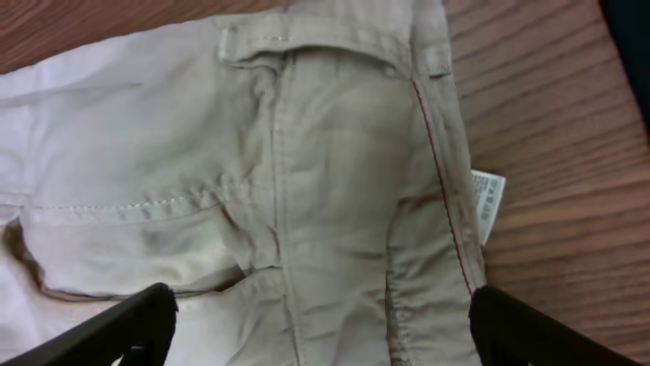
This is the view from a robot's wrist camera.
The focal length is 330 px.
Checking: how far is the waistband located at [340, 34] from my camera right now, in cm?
The waistband located at [340, 34] sits about 17.6cm away.

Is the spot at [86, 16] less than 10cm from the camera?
No

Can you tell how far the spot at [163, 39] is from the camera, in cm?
The camera is 20.4cm from the spot at [163, 39].

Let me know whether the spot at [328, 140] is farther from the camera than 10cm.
Yes

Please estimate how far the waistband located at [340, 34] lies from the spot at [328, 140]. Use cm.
Around 5.7cm.

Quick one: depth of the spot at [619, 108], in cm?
14.9cm from the camera.

